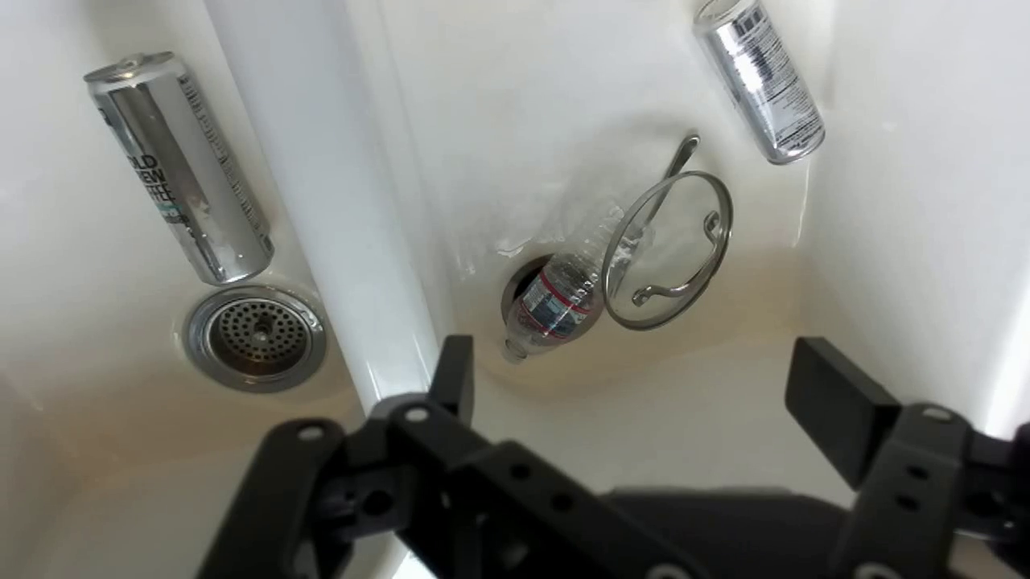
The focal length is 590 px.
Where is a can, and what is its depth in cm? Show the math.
Pixel: (145, 93)
Opposite edges: (146, 189), (224, 144)
Size in pixels = sqrt((224 - 146)**2 + (189 - 144)**2) = 90 px
Actual size ~ 5.9 cm
Depth = focal length * actual size / size in pixels = 590 * 5.9 / 90 = 38.7 cm
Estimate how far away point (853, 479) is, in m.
0.133
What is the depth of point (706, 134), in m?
0.462
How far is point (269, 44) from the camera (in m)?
0.236
